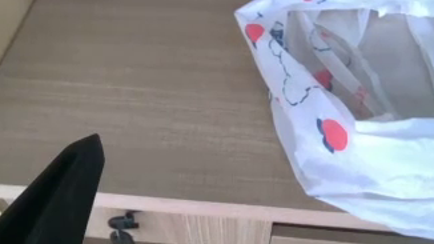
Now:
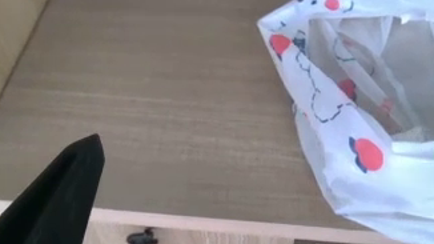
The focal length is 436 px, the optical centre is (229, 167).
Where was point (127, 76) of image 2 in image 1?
[111, 67]
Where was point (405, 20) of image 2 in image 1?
[382, 13]
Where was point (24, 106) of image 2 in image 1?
[11, 94]
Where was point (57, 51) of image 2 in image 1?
[44, 43]
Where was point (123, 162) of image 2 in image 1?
[104, 147]
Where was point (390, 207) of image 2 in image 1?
[358, 187]
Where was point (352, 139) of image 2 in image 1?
[319, 120]
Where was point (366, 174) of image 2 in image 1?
[333, 154]
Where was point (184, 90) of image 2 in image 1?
[166, 79]
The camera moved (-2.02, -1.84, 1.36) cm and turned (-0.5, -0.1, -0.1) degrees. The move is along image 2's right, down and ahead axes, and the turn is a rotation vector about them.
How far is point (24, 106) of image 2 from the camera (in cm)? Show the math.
In image 1: (11, 94)
Lens distortion: small
Without the rotation = (11, 94) rotated by (0.5, 0.1, 0.1) degrees = (12, 90)
Shift in y = 90 - 106 = -16 px
Pixels from centre = 90 - 167 = -77 px
Depth = (focal length * move down - pixels from centre * move ahead) / shift = (436 * (-1.84) - (-77) * 1.36) / (-16) = (-802.24 - (-104.72)) / (-16) = -697.52 / (-16) = 43.6 cm
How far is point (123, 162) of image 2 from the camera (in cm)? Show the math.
In image 1: (104, 147)
Lens distortion: small
Without the rotation = (104, 147) rotated by (0.5, 0.1, 0.1) degrees = (105, 143)
Shift in y = 143 - 162 = -19 px
Pixels from centre = 143 - 167 = -24 px
Depth = (focal length * move down - pixels from centre * move ahead) / shift = (436 * (-1.84) - (-24) * 1.36) / (-19) = (-802.24 - (-32.64)) / (-19) = -769.6 / (-19) = 40.5 cm
